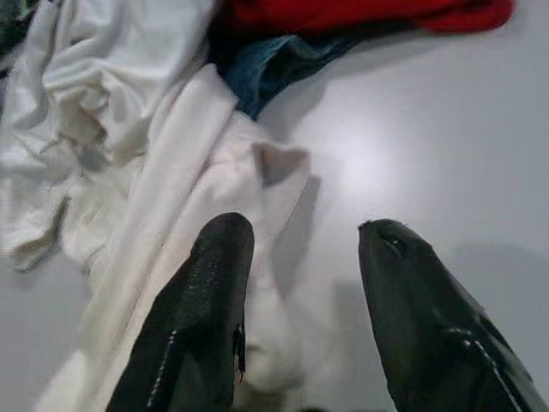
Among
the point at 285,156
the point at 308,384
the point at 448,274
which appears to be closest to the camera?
the point at 448,274

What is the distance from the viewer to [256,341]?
11.9 centimetres

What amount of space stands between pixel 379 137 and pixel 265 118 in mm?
81

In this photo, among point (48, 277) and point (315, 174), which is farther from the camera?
point (48, 277)

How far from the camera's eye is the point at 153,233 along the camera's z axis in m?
0.147

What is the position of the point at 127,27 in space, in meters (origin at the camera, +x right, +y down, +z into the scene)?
(-0.090, -0.106, 0.203)

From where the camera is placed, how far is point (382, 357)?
0.267 ft

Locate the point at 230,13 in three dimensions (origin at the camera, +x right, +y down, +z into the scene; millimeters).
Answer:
(-35, -136, 242)

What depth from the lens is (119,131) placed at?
195 millimetres

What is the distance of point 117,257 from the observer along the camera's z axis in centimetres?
14.7

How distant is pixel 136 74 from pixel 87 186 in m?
0.087

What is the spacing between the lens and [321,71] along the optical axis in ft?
0.748

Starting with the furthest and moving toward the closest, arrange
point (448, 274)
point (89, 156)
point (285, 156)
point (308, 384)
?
point (89, 156), point (285, 156), point (308, 384), point (448, 274)

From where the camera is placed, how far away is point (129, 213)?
0.154 meters

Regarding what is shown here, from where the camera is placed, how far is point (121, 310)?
14.1cm

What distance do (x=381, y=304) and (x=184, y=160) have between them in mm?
116

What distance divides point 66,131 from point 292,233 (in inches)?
6.85

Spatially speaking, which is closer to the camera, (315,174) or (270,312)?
(270,312)

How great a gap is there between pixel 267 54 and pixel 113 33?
0.303 ft

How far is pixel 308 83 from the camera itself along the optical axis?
228mm

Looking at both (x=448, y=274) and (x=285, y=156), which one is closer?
(x=448, y=274)

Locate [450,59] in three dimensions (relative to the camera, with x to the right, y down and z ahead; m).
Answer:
(0.092, -0.079, 0.185)
